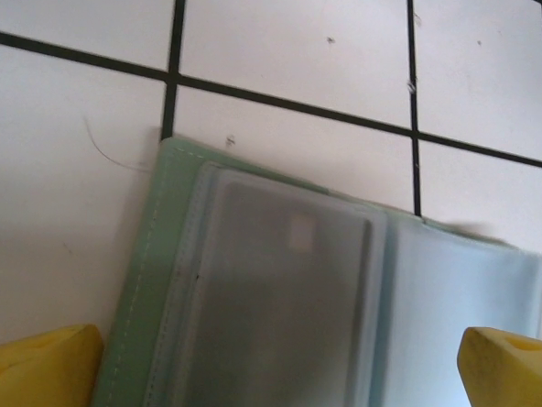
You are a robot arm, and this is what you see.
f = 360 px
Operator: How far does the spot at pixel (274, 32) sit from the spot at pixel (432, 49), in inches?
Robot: 3.1 inches
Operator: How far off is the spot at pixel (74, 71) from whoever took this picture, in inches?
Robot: 4.2 inches
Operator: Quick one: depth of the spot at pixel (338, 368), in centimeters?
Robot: 11.4 centimeters
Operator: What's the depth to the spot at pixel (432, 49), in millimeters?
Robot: 166 millimeters
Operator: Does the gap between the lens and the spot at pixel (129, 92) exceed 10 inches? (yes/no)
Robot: no
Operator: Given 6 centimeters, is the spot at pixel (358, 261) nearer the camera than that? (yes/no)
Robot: no
